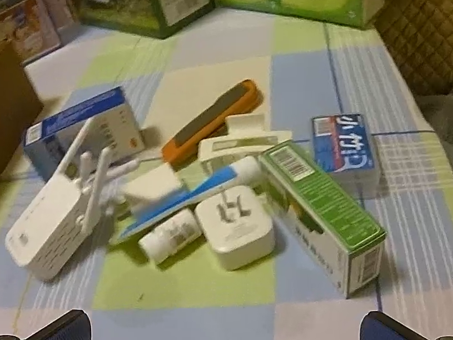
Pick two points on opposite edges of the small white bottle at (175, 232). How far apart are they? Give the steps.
Real size ≈ 4.7 cm
Edge pixels: (146, 253), (195, 219)
Apparent size = √((195 − 146)² + (253 − 219)²) = 60 px
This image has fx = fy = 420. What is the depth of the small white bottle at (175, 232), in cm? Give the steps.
Depth = focal length × real size / apparent size = 420 × 4.7 / 60 = 32.9 cm
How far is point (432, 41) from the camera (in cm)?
65.8
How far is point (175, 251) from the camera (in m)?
0.331
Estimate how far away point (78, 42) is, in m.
0.684
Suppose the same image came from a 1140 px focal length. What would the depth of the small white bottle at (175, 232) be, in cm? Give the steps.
Depth = focal length × real size / apparent size = 1140 × 4.7 / 60 = 89.3 cm
